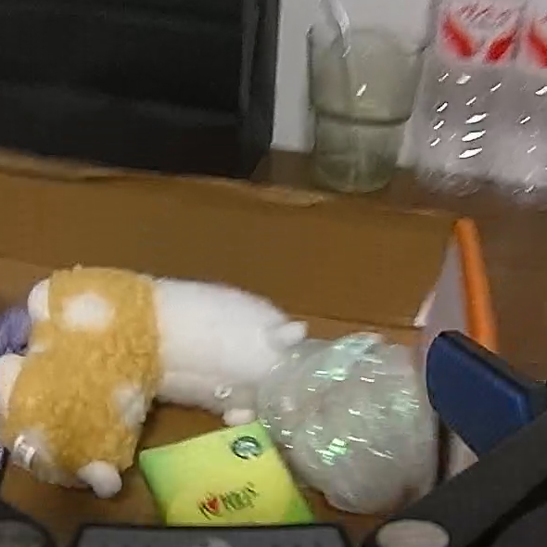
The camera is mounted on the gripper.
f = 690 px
1. If the arm on the image's left takes whichever of the two is further left, which does it take, the plush toy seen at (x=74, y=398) or the green packet seen at (x=229, y=477)?
a: the plush toy
b: the green packet
a: the plush toy
2. If this photo were rotated 90 degrees clockwise, would the plush toy be above or below the green packet seen at (x=229, y=477)?
a: above
b: below
a: above
